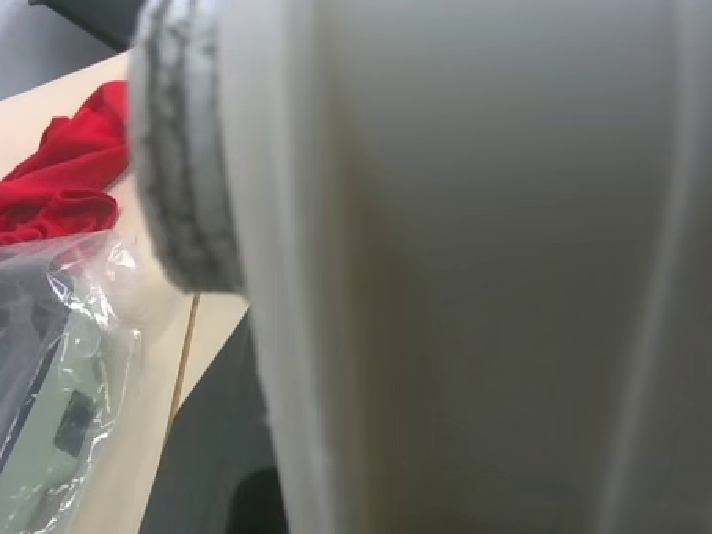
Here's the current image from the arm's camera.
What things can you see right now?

I can see a red cloth, a clear plastic bag with something inside, a dark surface, a pale tabletop and a big blurry whitish object up close.

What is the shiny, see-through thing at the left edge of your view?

It's a clear plastic bag with something pale green and dark inside.

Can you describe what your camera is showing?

A large, blurry whitish object with a grey, rough-textured edge piece fills most of the view, with a light tabletop behind it holding a crumpled red cloth and a clear plastic bag.

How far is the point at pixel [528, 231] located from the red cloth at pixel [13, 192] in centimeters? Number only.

47.1

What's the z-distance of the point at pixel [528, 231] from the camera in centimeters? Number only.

4.3

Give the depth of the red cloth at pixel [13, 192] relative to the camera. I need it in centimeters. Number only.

43.4

